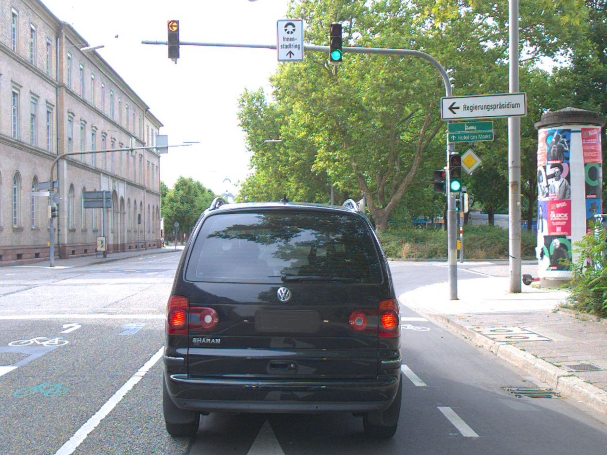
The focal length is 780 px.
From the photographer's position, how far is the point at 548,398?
7.50m

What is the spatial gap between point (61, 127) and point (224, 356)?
44734mm

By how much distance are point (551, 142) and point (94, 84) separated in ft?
142

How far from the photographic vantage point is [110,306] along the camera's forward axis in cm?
1585

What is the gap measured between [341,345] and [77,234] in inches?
1858

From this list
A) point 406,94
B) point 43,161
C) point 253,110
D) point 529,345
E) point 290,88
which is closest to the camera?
point 529,345

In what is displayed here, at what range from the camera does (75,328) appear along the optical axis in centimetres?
1231

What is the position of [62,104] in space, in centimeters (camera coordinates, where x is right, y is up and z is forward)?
(-1463, 713, 4704)

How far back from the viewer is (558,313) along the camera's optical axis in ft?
43.9

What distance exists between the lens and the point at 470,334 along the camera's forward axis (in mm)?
12051

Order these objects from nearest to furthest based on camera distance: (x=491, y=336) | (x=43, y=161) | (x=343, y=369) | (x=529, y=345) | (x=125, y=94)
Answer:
1. (x=343, y=369)
2. (x=529, y=345)
3. (x=491, y=336)
4. (x=43, y=161)
5. (x=125, y=94)

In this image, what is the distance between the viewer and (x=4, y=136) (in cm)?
3747

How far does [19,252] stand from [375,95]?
19.4 m

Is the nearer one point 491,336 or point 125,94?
point 491,336

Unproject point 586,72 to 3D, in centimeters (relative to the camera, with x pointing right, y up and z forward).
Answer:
(1440, 754, 3996)

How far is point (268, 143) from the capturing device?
62565 millimetres

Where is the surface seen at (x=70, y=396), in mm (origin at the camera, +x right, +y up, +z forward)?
(-2199, -1519, 7280)

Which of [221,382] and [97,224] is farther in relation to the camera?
[97,224]

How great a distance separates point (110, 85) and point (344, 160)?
80.6 feet

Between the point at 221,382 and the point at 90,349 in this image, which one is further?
the point at 90,349

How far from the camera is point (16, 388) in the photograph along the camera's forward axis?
763cm

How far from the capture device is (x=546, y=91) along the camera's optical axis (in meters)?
43.9

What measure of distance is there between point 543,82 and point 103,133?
104 feet
